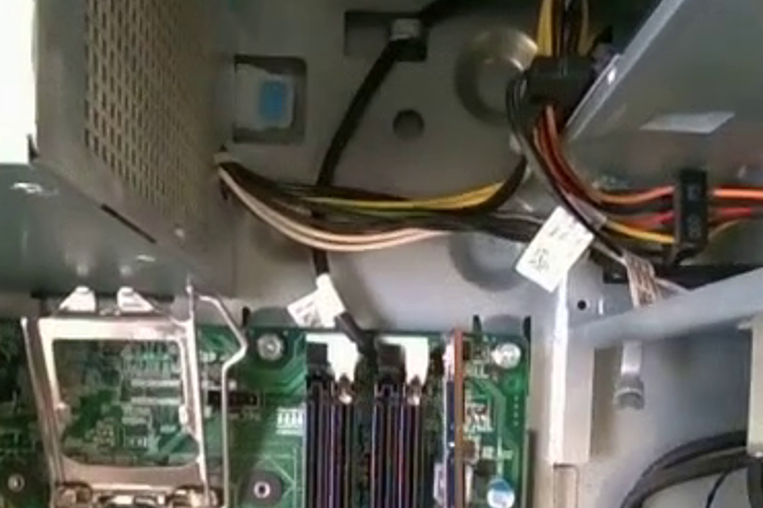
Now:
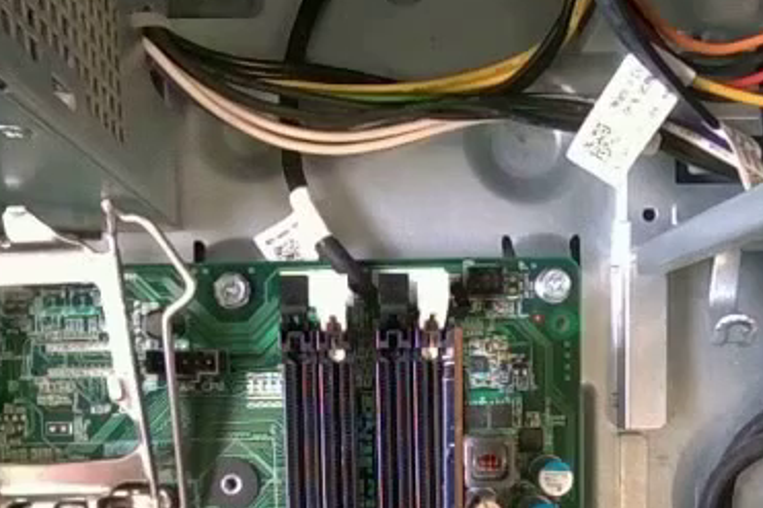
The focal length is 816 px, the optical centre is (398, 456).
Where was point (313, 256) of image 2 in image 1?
[331, 324]
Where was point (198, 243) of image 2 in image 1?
[245, 309]
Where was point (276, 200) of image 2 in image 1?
[305, 278]
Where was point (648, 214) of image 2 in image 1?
[581, 305]
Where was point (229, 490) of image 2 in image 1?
[260, 494]
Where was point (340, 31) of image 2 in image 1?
[360, 157]
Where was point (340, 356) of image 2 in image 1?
[348, 400]
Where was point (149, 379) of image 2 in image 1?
[206, 409]
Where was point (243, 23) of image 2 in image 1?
[288, 149]
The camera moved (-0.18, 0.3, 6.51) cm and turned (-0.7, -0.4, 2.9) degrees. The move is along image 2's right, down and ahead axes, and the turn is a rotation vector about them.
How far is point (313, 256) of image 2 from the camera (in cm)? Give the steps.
In image 1: (331, 324)
Lens distortion: small
Corrected for the turn = (331, 324) rotated by (0.7, 0.4, -2.9) degrees = (330, 317)
Parallax in y = 317 - 256 = 61 px
Pixels from centre = 317 - 456 = -139 px
Depth = (focal length * move down - pixels from centre * move ahead) / parallax = (816 * 0.3 - (-139) * 6.51) / 61 = (244.8 - (-904.89)) / 61 = 1149.69 / 61 = 18.8 cm
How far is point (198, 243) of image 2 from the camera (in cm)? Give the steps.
In image 1: (245, 309)
Lens distortion: small
Corrected for the turn = (245, 309) rotated by (0.7, 0.4, -2.9) degrees = (243, 307)
Parallax in y = 307 - 243 = 64 px
Pixels from centre = 307 - 456 = -149 px
Depth = (focal length * move down - pixels from centre * move ahead) / parallax = (816 * 0.3 - (-149) * 6.51) / 64 = (244.8 - (-969.99)) / 64 = 1214.79 / 64 = 19.0 cm
